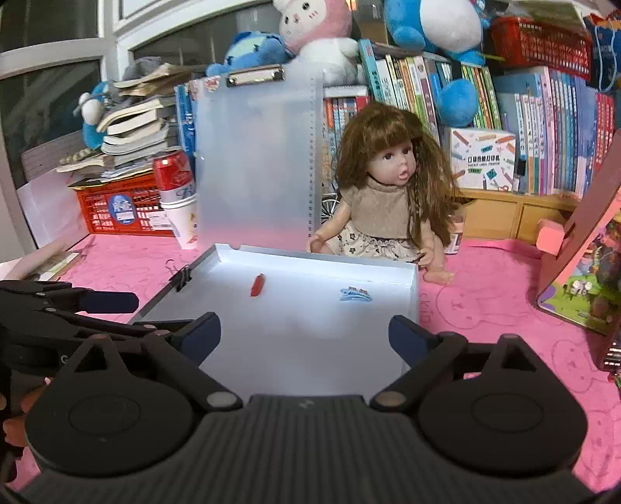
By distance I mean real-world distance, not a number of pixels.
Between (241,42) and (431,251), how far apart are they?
0.520m

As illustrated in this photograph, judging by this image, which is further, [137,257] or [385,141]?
[137,257]

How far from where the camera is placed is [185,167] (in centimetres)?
44.1

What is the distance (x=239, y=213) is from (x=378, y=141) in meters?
0.253

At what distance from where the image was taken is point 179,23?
1.781 ft

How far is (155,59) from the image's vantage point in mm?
538

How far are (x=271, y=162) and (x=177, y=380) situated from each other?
16.16 inches

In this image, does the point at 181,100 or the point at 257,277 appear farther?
the point at 181,100

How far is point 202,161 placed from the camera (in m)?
0.465

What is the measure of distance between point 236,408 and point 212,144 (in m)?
0.477

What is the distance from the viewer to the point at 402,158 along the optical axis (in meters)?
0.333

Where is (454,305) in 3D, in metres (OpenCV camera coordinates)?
(0.181, 0.071, 0.318)

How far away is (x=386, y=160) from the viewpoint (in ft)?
1.111

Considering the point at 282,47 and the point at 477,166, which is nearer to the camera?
the point at 477,166

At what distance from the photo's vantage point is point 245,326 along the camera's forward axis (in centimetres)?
31.7

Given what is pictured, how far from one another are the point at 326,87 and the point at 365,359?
0.387m

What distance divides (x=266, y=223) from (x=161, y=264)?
0.203m

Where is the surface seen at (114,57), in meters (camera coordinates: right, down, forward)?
(-0.603, -0.593, 0.603)

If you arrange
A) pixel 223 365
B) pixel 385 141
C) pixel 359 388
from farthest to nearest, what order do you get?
pixel 385 141 > pixel 223 365 > pixel 359 388

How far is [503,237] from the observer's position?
41.4 centimetres

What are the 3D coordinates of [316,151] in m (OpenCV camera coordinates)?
(0.014, -0.142, 0.412)

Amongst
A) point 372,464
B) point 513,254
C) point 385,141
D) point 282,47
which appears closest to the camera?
point 372,464

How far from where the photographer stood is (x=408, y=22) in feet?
1.121
